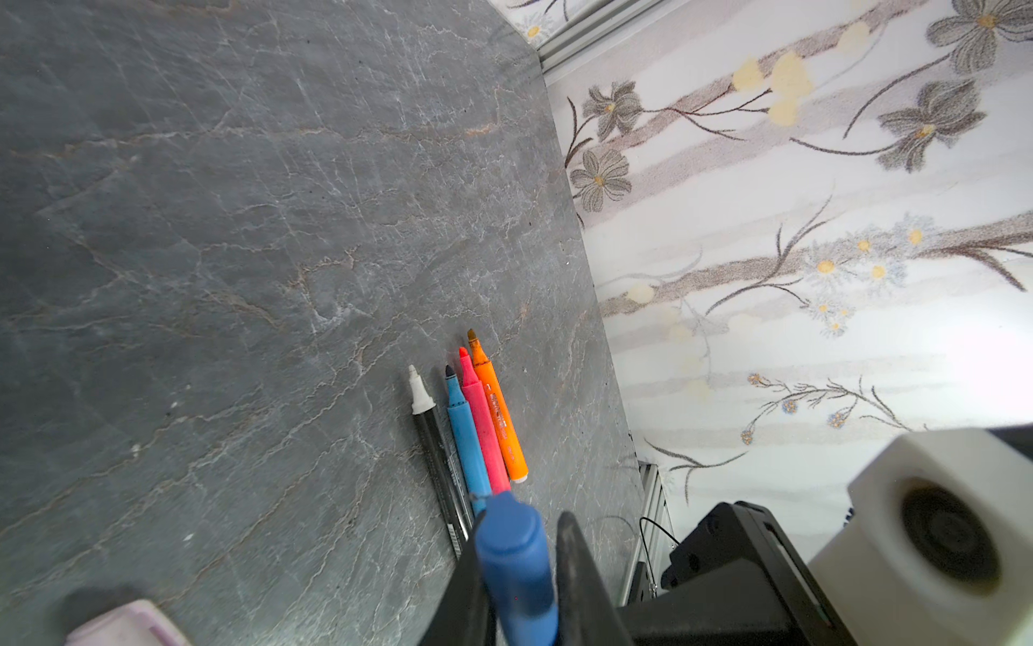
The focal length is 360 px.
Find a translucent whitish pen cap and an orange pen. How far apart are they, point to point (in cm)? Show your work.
Translucent whitish pen cap: pixel (421, 400), depth ≈ 21.3 cm
Orange pen: pixel (514, 461), depth ≈ 27.7 cm
Gap in the image plane ≈ 7.8 cm
Depth gap = 27.7 - 21.3 = 6.4 cm
Total distance = sqrt(gap in the image plane^2 + depth gap^2) = sqrt(7.8^2 + 6.4^2) = 10.1 cm
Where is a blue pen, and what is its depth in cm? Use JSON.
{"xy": [464, 432], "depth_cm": 23.5}
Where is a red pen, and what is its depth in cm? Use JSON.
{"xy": [475, 395], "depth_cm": 25.2}
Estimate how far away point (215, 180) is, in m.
0.15
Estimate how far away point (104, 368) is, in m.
0.12
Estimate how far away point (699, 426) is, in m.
0.65
